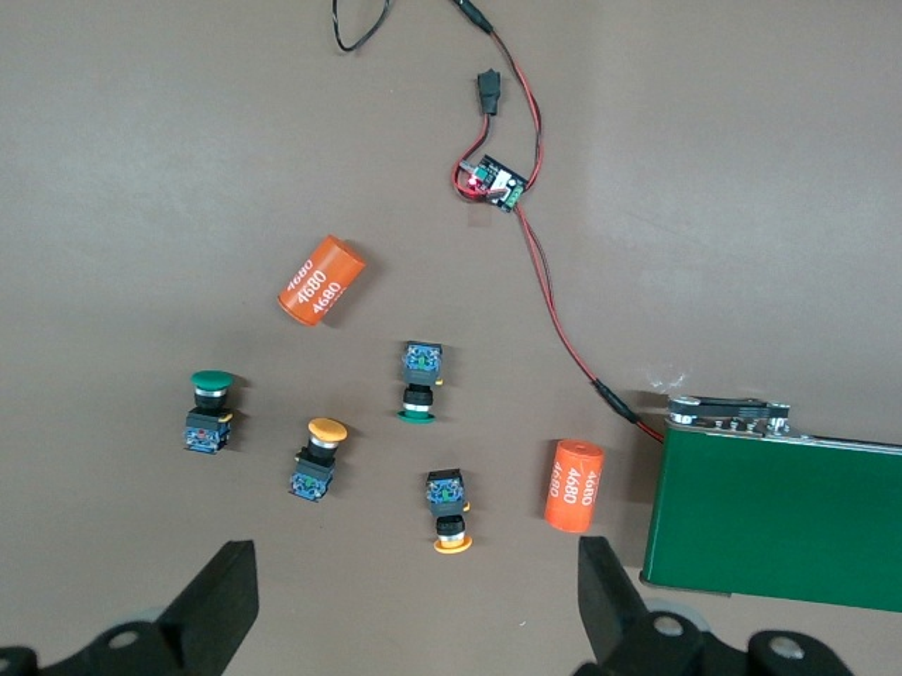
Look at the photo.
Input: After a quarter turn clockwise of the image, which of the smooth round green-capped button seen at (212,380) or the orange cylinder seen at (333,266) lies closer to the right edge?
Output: the orange cylinder
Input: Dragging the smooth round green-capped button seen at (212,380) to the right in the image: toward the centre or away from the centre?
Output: toward the centre
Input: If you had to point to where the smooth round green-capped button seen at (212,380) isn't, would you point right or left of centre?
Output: right
